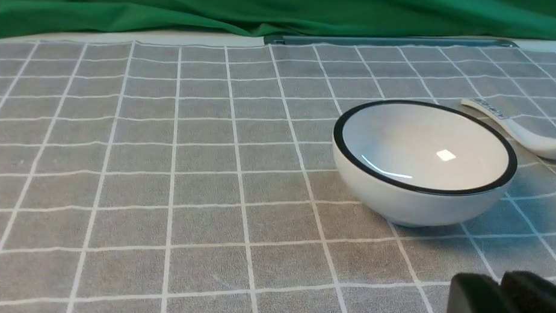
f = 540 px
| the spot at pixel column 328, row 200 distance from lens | 37.1 centimetres. |
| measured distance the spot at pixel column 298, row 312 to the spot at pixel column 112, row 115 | 23.9 centimetres. |
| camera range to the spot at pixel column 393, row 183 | 30.6 centimetres. |
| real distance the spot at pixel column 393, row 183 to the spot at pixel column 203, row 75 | 26.4 centimetres. |
